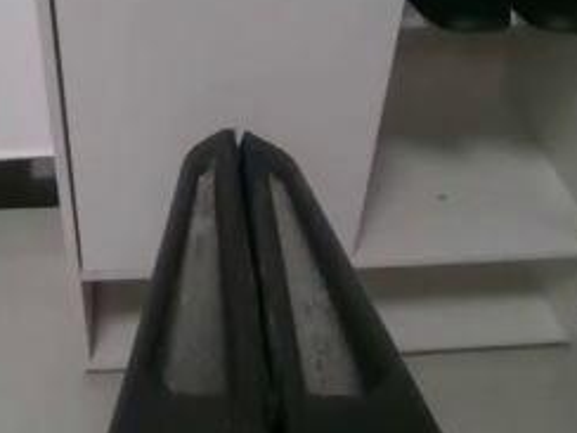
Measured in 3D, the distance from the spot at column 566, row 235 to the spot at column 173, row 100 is 361 millimetres.
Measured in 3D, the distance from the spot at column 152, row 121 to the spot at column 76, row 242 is 113 millimetres.
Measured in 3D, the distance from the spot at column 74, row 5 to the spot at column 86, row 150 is 102 millimetres.
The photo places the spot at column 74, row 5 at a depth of 426 millimetres.
